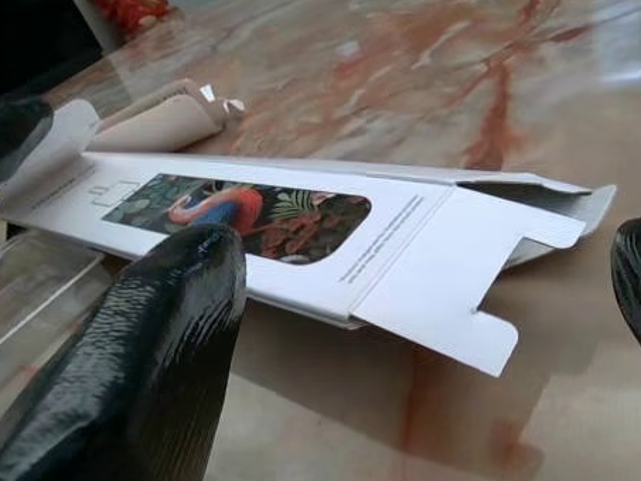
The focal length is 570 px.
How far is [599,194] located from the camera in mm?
178

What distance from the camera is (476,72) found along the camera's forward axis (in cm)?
32.4

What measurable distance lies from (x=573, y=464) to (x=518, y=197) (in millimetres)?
85

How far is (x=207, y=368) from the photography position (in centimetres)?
8.2

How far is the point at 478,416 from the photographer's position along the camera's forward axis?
0.140 metres

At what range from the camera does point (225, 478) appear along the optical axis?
15.5cm

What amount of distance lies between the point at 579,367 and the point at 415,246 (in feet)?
0.172

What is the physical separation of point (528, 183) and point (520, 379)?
0.067 m

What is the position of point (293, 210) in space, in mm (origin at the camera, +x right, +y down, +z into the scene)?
(-9, -10, 193)

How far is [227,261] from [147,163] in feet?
0.668

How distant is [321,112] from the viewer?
361 millimetres

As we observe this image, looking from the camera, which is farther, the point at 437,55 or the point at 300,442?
the point at 437,55

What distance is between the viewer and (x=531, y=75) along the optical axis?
294mm

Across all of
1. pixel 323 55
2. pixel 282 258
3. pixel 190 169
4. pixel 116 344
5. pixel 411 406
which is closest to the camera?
pixel 116 344

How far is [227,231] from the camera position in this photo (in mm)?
97

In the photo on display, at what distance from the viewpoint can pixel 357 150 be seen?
295 millimetres

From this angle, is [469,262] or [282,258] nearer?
[469,262]

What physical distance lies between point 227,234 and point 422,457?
0.079 meters

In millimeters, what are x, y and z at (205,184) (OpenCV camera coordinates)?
(-46, -22, 237)

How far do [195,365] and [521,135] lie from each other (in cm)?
21.0

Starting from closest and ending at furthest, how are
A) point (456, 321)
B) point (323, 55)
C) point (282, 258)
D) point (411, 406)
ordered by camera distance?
1. point (456, 321)
2. point (411, 406)
3. point (282, 258)
4. point (323, 55)

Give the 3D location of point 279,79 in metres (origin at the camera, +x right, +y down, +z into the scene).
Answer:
(-0.032, -0.125, 0.456)

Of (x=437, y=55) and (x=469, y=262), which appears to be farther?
(x=437, y=55)
